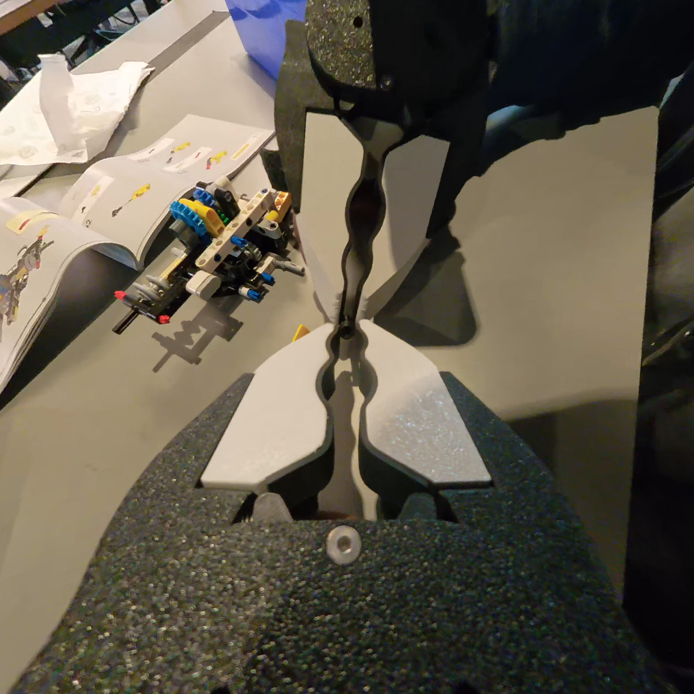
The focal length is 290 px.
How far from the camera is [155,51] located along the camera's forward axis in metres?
0.442

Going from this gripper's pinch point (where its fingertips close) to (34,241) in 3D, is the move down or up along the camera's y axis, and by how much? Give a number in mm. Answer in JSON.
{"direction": "up", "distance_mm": 66}

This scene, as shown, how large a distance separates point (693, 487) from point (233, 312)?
25.2cm

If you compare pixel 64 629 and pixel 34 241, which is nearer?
pixel 64 629

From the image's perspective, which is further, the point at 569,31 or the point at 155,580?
the point at 569,31

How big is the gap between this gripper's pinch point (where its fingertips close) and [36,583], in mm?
200

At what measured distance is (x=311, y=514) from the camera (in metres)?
0.142

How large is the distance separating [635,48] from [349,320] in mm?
287

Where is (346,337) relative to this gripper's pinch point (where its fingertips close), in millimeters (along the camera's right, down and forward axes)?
(0, 5, 8)

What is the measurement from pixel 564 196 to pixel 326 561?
10.45 inches

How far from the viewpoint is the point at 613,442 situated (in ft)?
0.451

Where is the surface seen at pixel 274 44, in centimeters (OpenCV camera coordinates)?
(-7.2, -30.0, 28.9)

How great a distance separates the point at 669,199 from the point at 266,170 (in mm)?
263

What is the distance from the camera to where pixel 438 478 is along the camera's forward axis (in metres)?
0.064

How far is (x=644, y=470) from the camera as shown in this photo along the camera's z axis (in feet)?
0.451

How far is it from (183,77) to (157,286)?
1.321ft

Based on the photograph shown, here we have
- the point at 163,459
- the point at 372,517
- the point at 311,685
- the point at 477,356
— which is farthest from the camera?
the point at 477,356

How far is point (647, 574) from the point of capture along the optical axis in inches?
4.68

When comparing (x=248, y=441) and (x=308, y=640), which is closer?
(x=308, y=640)

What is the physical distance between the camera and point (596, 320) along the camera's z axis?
164 millimetres

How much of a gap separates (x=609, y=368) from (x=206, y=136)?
1.310ft

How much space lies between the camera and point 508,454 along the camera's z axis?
6.9cm

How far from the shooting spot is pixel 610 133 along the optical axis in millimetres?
228

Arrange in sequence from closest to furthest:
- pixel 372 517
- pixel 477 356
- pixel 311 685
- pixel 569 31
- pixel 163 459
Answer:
pixel 311 685, pixel 163 459, pixel 372 517, pixel 477 356, pixel 569 31

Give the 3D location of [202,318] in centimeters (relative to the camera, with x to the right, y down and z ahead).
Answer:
(-10.2, -2.0, 20.5)

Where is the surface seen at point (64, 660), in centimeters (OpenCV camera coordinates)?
(-4.0, 4.4, 4.1)

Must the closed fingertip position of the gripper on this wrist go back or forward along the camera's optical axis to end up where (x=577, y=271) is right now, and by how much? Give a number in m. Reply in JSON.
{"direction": "forward", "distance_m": 0.035}
